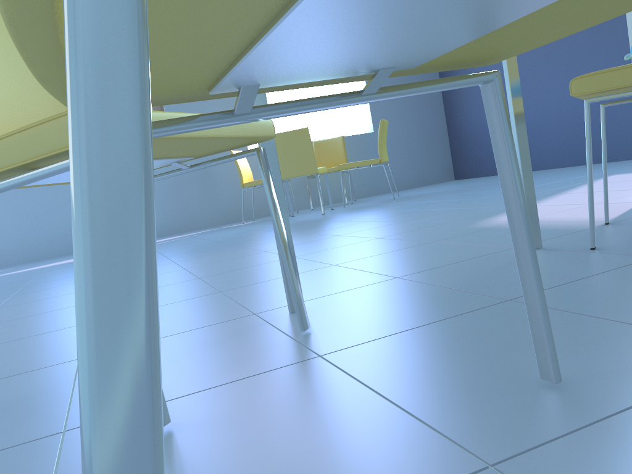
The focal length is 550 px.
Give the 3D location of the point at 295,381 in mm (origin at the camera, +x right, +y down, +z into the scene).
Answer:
(-26, 191, 723)

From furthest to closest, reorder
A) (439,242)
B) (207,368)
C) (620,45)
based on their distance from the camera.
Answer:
1. (620,45)
2. (439,242)
3. (207,368)

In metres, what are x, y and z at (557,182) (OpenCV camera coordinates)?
(1.47, -0.33, 3.35)

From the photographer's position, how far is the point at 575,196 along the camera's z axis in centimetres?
239

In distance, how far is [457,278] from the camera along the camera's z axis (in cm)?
118

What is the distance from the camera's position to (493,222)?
2.00m

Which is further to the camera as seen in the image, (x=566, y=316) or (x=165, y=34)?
(x=566, y=316)

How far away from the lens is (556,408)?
1.72 feet

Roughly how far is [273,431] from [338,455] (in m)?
0.10

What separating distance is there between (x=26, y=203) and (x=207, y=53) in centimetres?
535

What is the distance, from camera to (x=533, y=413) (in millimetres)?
522

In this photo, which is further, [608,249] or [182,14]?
[608,249]

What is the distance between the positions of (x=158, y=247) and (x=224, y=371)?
3291 mm

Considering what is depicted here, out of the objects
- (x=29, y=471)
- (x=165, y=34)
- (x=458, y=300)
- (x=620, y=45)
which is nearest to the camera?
(x=165, y=34)

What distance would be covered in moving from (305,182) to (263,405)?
17.5 ft

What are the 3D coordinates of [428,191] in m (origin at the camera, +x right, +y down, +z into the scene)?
(1.06, -0.43, 5.16)

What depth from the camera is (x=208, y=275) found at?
6.32 ft

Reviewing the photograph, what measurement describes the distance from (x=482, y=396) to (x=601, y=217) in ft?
4.29

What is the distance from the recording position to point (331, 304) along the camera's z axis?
114 centimetres

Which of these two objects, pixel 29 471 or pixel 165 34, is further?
pixel 29 471

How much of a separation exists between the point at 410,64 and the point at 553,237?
3.86ft

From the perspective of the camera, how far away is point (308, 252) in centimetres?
207

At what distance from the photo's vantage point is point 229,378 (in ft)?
2.58
